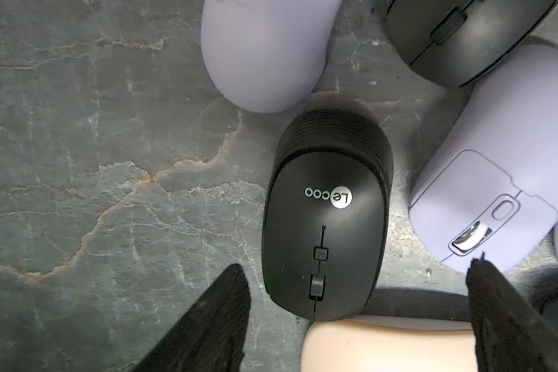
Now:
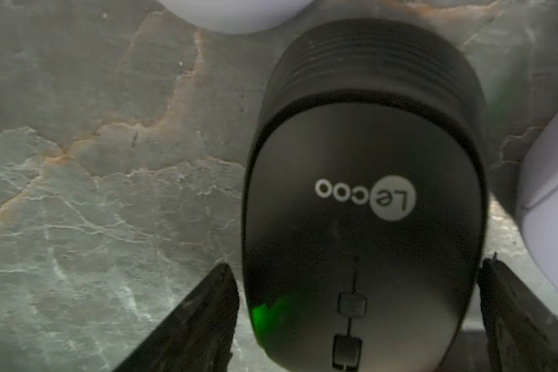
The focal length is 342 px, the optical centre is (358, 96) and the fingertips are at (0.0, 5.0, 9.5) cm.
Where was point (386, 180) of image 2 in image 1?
[338, 188]
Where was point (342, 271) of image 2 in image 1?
[315, 235]
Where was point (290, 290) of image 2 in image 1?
[288, 249]
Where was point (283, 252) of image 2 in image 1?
[285, 227]
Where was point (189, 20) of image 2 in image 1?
[237, 104]
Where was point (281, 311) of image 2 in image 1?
[282, 263]
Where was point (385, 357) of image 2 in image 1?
[337, 294]
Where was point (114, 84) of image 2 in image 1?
[188, 137]
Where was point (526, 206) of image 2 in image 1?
[411, 205]
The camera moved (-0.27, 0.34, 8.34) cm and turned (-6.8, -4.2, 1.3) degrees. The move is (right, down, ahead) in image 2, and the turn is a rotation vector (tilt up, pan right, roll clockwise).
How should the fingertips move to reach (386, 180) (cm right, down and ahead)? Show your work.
Same point in image 1: (338, 188)
Lens distortion: small, but non-square pixels can throw off triangulation
Depth by eye ~ 7.0 cm
Right of the camera = (x - centre x) * depth / focal length = (386 - 358) * 7.0 / 342 = 0.6 cm
Down from the camera = (y - centre y) * depth / focal length = (180 - 96) * 7.0 / 342 = 1.7 cm
From the fingertips = (right, down, depth) - fingertips = (0.6, 1.7, 7.0) - (0.0, 5.0, 9.5) = (0.6, -3.3, -2.5) cm
Between the fingers? no
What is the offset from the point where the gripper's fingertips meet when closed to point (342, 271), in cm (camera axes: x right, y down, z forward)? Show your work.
Same point in image 1: (315, 235)
Lens distortion: small
Corrected for the turn = (315, 235) rotated by (6.8, 4.2, -1.3) degrees = (344, 190)
Disparity in y = 190 - 271 = -81 px
Pixels from centre = 190 - 96 = 94 px
Depth = (focal length * move down - pixels from centre * move ahead) / disparity = (342 * 0.34 - 94 * 8.34) / (-81) = (116.28 - 783.96) / (-81) = -667.68 / (-81) = 8.2 cm
Right of the camera ~ -0.4 cm
Down from the camera ~ 4.0 cm
From the fingertips = (right, down, depth) - fingertips = (-0.4, 4.0, 8.2) - (0.0, 5.0, 9.5) = (-0.4, -1.0, -1.3) cm
Between the fingers? maybe
